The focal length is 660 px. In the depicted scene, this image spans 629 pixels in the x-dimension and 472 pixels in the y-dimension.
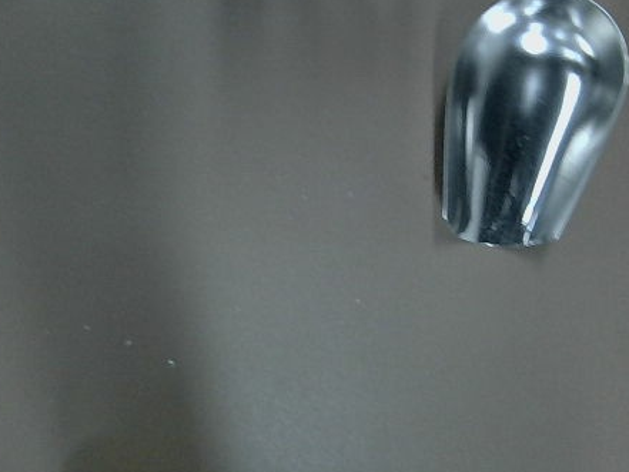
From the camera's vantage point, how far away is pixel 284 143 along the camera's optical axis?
0.377 meters

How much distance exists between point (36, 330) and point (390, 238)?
0.207 metres

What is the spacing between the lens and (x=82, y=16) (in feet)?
1.189

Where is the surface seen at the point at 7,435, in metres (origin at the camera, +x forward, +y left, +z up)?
(0.389, 0.173, -0.112)

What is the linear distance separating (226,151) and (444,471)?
23.2cm

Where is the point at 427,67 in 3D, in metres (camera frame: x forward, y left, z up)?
(0.376, -0.066, 0.098)

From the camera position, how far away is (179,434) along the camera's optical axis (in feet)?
1.294

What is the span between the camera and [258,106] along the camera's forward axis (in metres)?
0.374

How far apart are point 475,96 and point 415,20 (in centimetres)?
6.0

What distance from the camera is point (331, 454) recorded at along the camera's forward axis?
0.401m

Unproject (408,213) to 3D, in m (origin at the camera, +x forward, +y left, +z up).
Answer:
(0.387, -0.056, 0.013)

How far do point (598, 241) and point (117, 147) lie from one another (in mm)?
288

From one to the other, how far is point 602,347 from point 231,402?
0.745 ft

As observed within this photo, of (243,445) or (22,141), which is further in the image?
(243,445)

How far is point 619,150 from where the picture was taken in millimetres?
389

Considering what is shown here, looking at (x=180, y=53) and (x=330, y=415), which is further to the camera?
(x=330, y=415)

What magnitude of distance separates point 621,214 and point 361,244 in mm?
160

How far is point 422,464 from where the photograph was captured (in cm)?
40.6

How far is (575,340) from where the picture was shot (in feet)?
1.318

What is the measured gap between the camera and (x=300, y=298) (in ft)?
1.276
